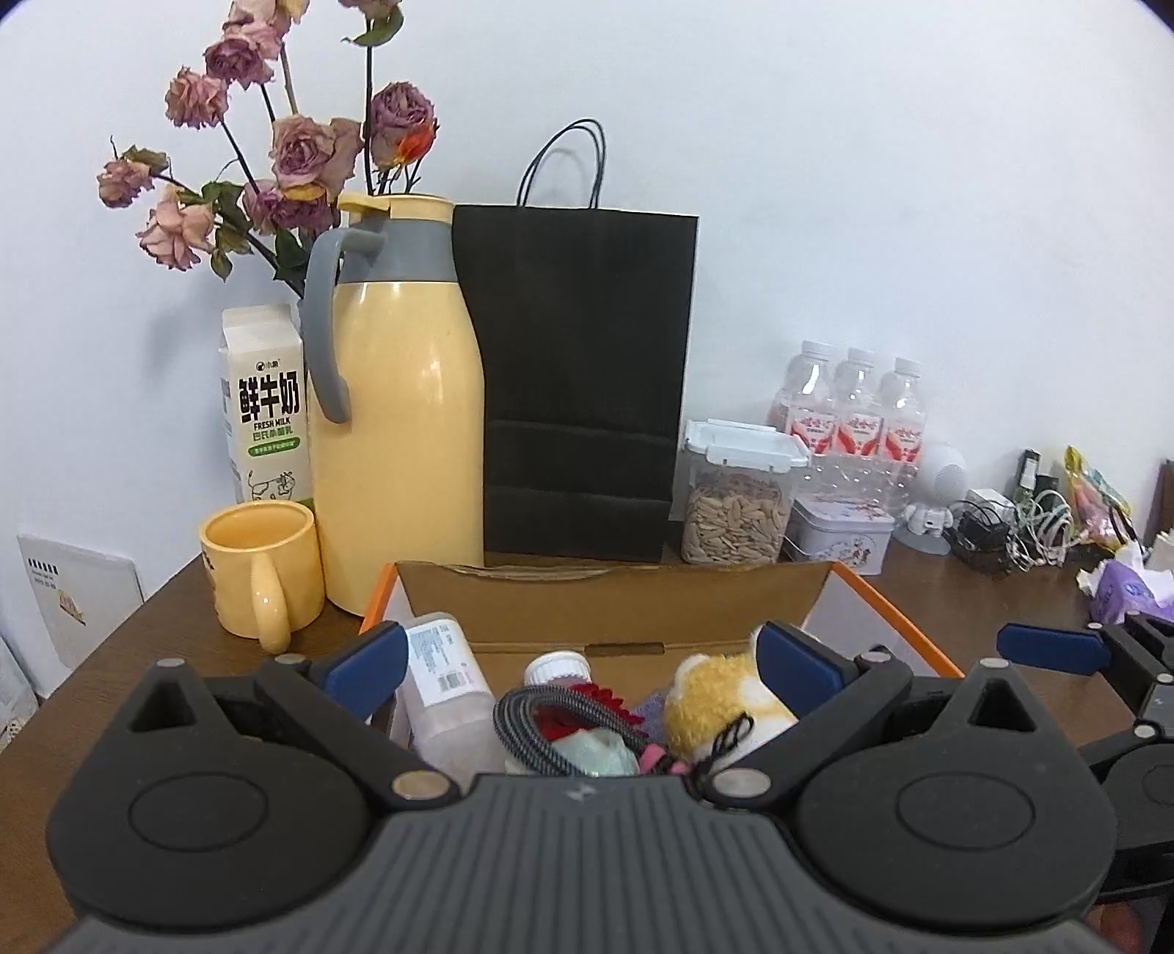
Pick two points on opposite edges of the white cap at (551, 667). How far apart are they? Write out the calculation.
Actual span ≈ 3.7 cm
Edges: (526, 669), (588, 665)
Span in pixels = √((588 − 526)² + (669 − 665)²) = 62 px
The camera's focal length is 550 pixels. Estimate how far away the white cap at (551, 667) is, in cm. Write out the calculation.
Distance from the camera = focal length × actual span / span in pixels = 550 × 3.7 / 62 = 32.8 cm
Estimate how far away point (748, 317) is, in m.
0.571
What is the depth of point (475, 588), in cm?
35.6
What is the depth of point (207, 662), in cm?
31.2
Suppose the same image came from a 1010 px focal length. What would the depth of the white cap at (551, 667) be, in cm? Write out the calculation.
Distance from the camera = focal length × actual span / span in pixels = 1010 × 3.7 / 62 = 60.3 cm
